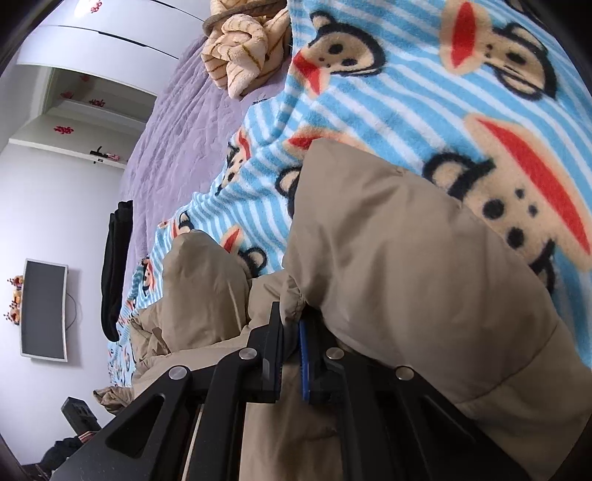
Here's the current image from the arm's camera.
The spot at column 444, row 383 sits 62 millimetres from the camera.
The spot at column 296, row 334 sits 98 millimetres from the camera.
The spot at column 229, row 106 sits 287 millimetres from the camera.
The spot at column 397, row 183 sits 84 millimetres from the camera.
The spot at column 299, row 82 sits 150 millimetres from the camera.
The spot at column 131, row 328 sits 251 millimetres from the camera.
